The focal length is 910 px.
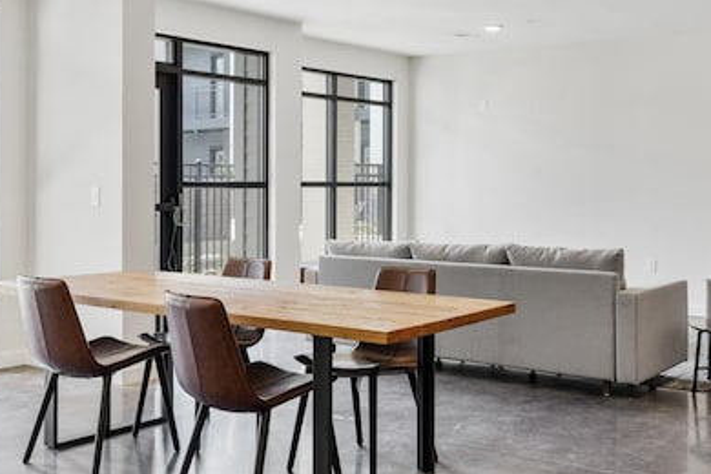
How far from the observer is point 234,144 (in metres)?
8.15

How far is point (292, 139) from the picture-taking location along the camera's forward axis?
336 inches

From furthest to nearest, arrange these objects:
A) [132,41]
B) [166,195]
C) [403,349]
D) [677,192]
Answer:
1. [677,192]
2. [166,195]
3. [132,41]
4. [403,349]

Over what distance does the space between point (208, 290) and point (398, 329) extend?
138 centimetres

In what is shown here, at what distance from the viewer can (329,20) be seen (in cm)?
832

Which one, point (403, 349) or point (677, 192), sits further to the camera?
point (677, 192)

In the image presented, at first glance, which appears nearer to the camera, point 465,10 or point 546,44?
point 465,10

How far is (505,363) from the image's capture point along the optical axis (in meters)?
5.73

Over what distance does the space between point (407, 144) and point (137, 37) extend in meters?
5.27

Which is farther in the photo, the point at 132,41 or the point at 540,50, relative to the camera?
the point at 540,50

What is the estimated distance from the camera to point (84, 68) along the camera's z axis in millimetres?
5905

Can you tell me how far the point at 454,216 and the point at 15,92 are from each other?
17.8ft

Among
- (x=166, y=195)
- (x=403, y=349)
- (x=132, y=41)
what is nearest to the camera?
(x=403, y=349)

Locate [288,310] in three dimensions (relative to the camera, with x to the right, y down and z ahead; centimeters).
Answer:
(-25, 28, 349)

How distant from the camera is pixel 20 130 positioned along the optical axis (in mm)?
6228

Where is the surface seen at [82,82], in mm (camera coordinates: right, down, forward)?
(-1760, -997, 5917)

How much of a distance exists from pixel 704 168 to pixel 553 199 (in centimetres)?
160

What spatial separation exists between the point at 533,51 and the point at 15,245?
19.1 feet

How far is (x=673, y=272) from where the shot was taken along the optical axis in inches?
349

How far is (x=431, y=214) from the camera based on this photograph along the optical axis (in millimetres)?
10517

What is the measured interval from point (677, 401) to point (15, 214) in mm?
4393

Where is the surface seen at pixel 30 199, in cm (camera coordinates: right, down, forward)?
(-221, -26, 627)

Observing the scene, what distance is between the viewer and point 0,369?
20.2ft
